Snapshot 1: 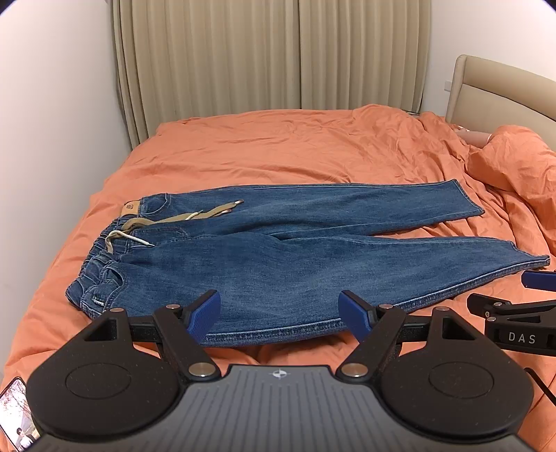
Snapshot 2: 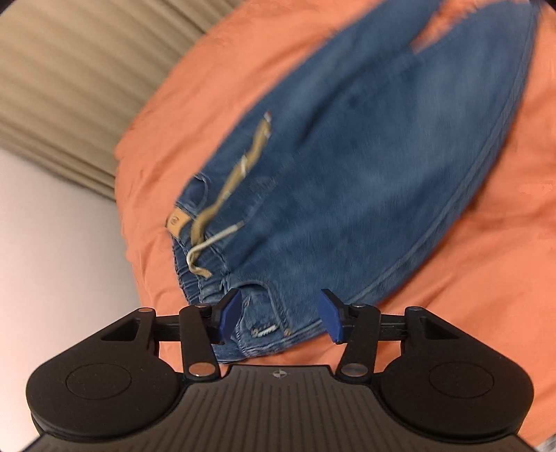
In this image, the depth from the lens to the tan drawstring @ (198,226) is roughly 0.40 meters.
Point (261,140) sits 0.43 meters from the camera.
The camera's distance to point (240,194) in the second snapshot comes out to 0.39 meters.
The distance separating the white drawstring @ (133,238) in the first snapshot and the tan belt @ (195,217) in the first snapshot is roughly 0.14 meters.
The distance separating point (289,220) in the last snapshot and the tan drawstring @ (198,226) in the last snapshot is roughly 0.16 meters.
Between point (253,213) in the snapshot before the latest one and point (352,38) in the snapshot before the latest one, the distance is 1.96 meters.
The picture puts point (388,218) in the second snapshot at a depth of 0.25 meters.
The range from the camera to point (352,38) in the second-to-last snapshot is 1.59 meters.
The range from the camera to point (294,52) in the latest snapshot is 0.51 meters.
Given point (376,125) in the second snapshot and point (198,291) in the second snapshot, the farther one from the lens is point (198,291) in the second snapshot.
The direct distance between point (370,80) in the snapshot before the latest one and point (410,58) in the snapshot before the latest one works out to 0.50 meters.
